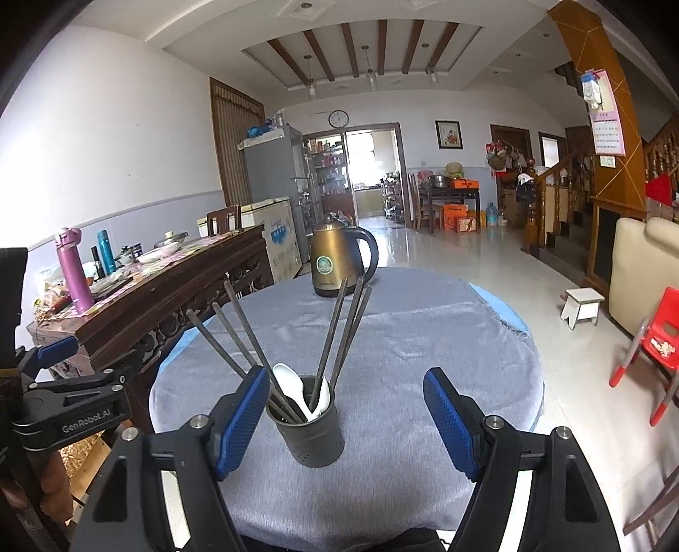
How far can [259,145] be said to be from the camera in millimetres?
2714

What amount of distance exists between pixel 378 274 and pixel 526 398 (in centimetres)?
64.1

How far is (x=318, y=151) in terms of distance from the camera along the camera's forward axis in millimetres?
4314

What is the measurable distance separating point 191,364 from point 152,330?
0.161 metres

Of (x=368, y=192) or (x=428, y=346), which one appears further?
(x=368, y=192)

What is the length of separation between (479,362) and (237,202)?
3.010 metres

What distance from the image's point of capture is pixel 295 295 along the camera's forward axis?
2.706 ft

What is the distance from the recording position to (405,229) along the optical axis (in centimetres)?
437.2

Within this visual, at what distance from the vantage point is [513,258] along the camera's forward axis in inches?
101.78

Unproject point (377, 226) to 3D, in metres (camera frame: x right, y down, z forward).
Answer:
(0.637, -1.388, 4.753)

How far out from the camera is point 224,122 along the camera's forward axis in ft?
7.602

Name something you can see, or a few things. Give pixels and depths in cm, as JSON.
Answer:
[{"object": "dark utensil cup", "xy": [309, 433], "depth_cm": 25.3}, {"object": "grey-clothed round bench", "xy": [425, 340], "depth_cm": 51.3}]

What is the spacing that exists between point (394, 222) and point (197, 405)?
16.346 feet

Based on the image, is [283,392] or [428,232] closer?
[283,392]

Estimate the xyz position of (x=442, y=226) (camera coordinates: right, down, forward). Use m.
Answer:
(1.702, -1.256, 4.149)

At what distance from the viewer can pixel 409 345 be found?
0.504 meters

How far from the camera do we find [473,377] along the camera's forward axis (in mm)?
391

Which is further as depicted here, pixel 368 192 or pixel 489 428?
pixel 368 192
